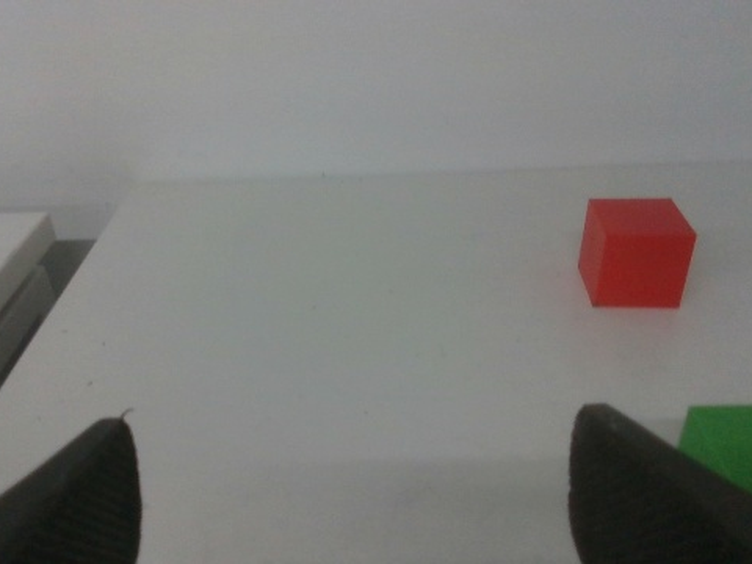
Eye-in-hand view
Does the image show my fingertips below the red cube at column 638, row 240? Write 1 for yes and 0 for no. 1
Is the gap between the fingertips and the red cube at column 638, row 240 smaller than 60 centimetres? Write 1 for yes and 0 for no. 1
